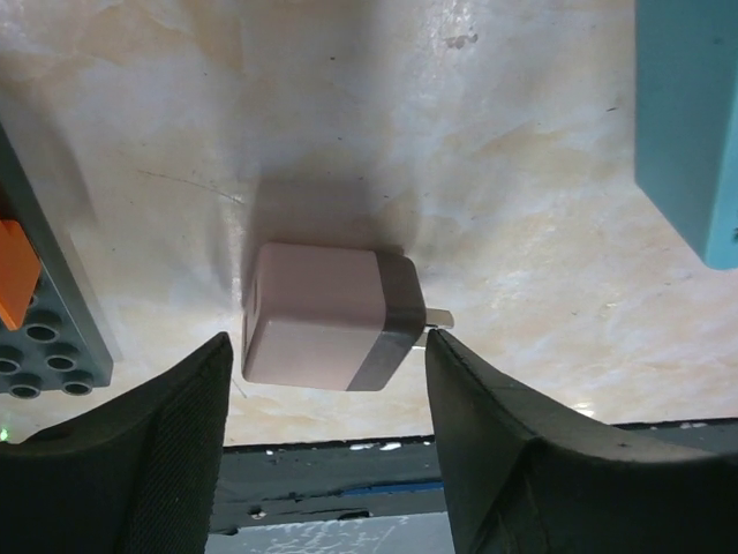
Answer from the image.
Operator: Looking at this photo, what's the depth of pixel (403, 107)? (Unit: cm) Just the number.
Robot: 11.1
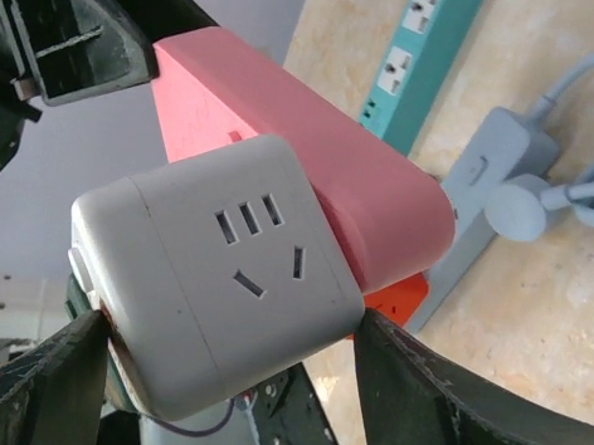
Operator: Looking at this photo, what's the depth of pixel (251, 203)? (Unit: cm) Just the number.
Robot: 13.0
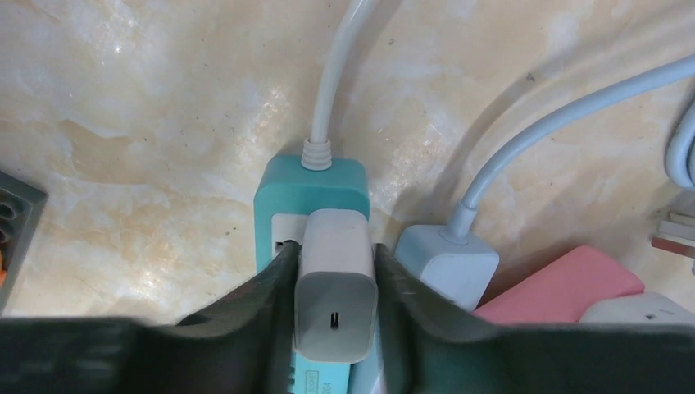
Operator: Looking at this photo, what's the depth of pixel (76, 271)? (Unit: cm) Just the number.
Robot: 19.7
